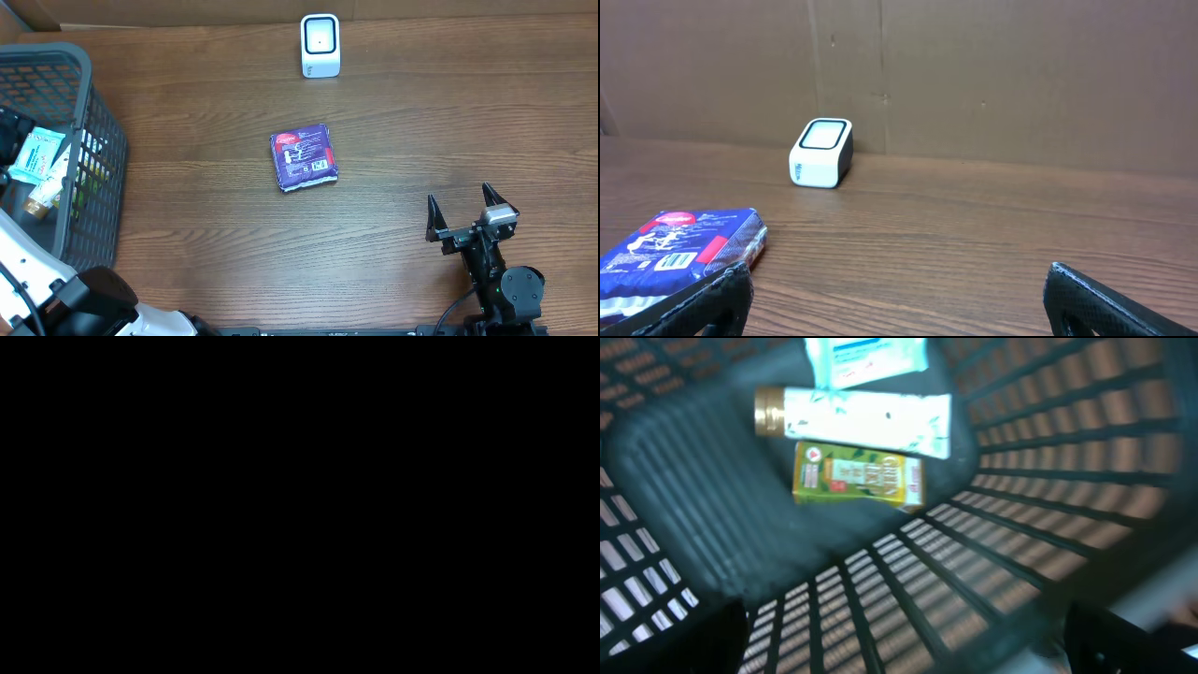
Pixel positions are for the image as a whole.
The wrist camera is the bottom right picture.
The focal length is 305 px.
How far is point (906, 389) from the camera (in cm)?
34.4
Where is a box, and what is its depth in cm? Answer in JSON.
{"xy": [857, 476], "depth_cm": 31.4}
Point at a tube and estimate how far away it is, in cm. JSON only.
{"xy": [867, 414], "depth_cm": 32.2}
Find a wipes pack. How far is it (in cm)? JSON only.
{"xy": [867, 357], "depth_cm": 31.3}
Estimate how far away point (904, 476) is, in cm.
32.5
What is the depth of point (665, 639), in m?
0.067
